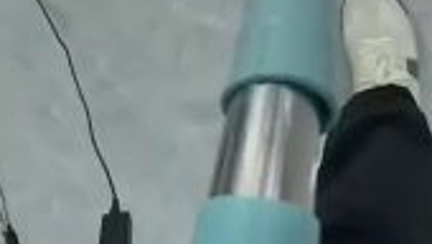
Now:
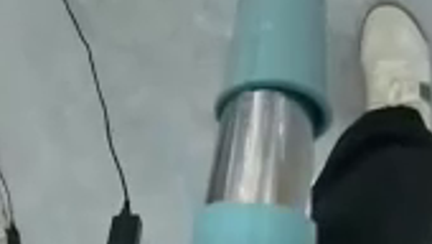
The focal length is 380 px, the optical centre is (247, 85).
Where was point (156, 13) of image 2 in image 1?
[134, 5]
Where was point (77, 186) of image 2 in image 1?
[69, 186]
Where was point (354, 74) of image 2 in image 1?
[337, 54]
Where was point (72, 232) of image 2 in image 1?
[67, 232]
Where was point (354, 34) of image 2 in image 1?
[335, 13]
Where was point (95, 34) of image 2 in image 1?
[75, 30]
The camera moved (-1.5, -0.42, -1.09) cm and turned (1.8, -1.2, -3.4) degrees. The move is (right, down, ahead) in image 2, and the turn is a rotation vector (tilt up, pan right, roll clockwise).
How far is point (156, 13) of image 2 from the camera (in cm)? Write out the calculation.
Same point in image 1: (134, 5)
Lens distortion: small
Corrected for the turn = (134, 5) rotated by (-1.8, 1.2, 3.4) degrees = (148, 12)
Parallax in x = 148 − 156 = -8 px, too small to triangulate
Depth by eye ≈ 75.6 cm
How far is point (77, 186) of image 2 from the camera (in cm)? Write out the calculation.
Same point in image 1: (69, 186)
Lens distortion: too large to triangulate
Depth by eye ≈ 99.4 cm
